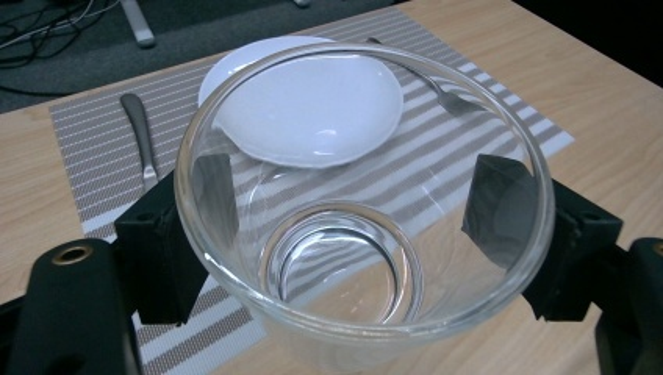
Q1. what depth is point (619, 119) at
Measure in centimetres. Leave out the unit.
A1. 38.6

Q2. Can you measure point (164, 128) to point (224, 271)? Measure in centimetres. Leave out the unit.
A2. 30.2

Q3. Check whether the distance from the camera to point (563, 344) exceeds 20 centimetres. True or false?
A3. True.

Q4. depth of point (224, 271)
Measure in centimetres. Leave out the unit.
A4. 6.5

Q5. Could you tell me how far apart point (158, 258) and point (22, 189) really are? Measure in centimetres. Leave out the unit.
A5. 29.9

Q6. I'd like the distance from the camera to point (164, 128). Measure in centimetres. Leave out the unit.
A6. 32.4

